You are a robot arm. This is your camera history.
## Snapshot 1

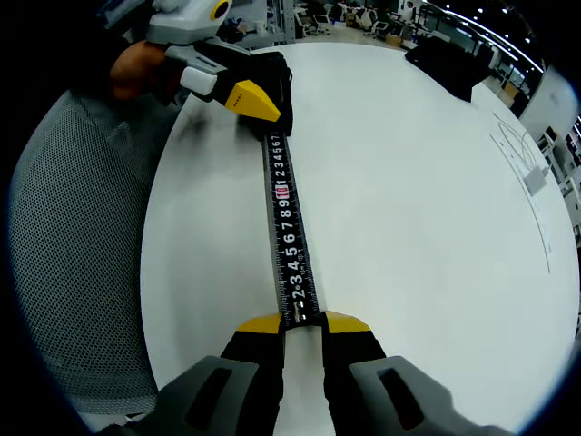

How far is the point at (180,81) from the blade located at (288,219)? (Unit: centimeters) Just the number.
15.9

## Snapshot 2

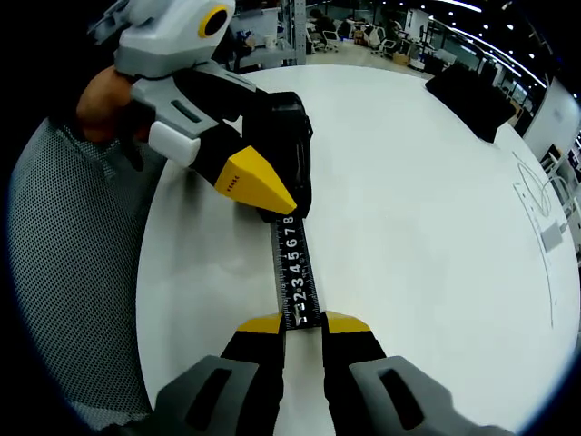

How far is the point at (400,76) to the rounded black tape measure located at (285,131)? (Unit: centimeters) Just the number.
52.9

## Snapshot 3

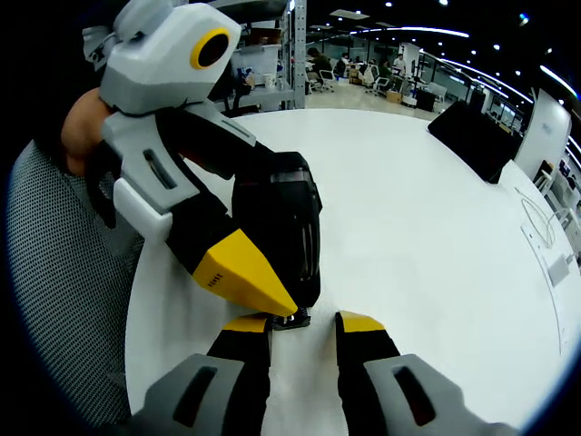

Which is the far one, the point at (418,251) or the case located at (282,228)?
point at (418,251)

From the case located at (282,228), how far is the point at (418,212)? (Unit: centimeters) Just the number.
17.5

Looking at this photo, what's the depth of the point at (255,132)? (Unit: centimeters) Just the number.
32.1

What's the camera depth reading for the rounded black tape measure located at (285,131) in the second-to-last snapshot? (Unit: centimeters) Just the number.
10.8

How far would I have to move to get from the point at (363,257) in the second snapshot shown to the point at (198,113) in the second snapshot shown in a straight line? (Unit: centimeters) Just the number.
15.5

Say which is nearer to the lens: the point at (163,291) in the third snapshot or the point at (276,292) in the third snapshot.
point at (276,292) in the third snapshot

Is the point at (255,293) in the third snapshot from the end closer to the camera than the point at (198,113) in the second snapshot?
Nope

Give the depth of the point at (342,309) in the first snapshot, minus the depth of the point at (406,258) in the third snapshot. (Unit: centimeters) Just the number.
-2.4

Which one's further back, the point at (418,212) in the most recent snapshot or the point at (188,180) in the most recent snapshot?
point at (418,212) in the most recent snapshot

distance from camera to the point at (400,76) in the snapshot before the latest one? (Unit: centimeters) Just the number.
36.5

